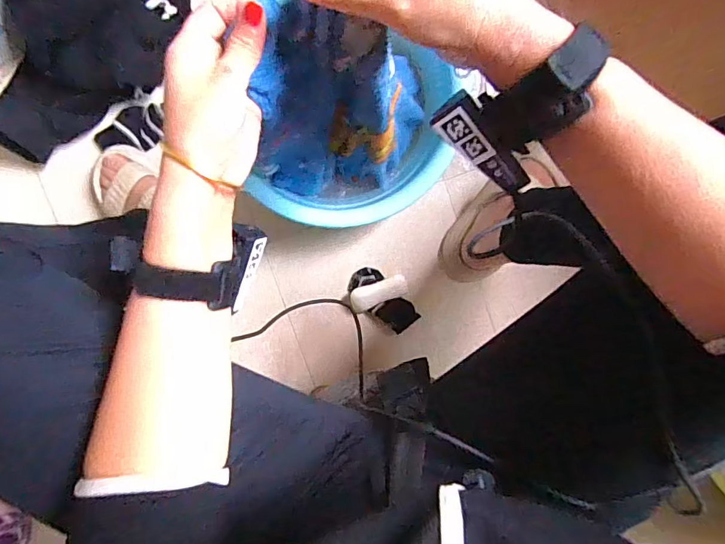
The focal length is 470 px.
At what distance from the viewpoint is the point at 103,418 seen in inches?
10.85

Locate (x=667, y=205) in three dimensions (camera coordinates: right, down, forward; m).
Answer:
(0.152, -0.034, 0.251)

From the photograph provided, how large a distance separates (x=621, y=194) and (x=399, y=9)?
156 mm

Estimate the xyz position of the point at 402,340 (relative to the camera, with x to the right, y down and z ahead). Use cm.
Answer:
(5.6, 10.1, 72.0)

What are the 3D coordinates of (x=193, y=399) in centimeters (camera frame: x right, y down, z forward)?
(-11.2, 8.4, 30.1)

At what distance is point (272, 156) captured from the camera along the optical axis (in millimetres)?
555

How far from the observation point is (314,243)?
2.323 feet

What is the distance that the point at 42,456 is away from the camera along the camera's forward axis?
28.8cm

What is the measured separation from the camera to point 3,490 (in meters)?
0.275

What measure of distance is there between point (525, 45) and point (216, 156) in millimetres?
181

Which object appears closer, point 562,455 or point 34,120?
point 562,455

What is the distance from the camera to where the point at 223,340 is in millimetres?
313

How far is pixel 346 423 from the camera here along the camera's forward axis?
429 mm

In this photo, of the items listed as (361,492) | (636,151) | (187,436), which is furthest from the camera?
(361,492)

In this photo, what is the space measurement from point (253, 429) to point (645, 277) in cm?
30.3

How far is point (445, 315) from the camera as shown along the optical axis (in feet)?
2.366

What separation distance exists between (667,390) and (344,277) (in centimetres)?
43.9

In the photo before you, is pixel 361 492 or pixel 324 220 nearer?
pixel 361 492

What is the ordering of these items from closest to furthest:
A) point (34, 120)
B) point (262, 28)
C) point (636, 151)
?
point (636, 151) < point (262, 28) < point (34, 120)

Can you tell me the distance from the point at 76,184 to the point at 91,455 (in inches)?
20.98

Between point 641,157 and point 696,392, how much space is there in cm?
16.8

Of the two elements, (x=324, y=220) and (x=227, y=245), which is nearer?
(x=227, y=245)

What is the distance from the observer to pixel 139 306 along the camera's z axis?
27.2cm
